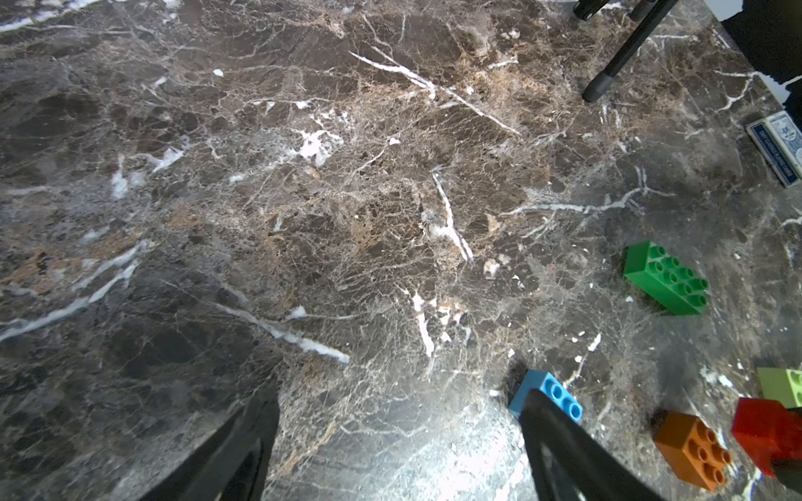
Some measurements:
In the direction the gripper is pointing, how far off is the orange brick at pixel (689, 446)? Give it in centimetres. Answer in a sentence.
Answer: The remaining forward travel before the fingers are even with the orange brick at pixel (689, 446) is 5.6 centimetres.
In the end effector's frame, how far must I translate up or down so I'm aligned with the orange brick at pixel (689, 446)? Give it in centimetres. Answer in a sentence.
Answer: The gripper's vertical error to the orange brick at pixel (689, 446), expressed in its own frame, is 12.6 centimetres down.
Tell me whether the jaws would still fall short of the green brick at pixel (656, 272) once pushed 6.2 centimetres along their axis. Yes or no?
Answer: yes
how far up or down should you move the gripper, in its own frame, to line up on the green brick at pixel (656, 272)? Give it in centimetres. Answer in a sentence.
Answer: In the end effector's frame, the vertical correction needed to align with the green brick at pixel (656, 272) is 4.0 centimetres down.
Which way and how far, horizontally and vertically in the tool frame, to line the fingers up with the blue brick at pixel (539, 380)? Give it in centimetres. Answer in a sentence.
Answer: To center the blue brick at pixel (539, 380) on the tool axis, the gripper moves 9.7 centimetres right and 7.4 centimetres down.
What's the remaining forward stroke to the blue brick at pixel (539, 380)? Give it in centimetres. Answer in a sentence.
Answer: The along-axis distance from the fingertips to the blue brick at pixel (539, 380) works out to 6.7 centimetres.
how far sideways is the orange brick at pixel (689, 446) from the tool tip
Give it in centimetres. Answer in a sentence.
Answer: Measured left/right from the fingertips, the orange brick at pixel (689, 446) sits 21.3 centimetres right.
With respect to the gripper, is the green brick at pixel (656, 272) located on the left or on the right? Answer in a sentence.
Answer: To reach the green brick at pixel (656, 272), the hand has to go right.
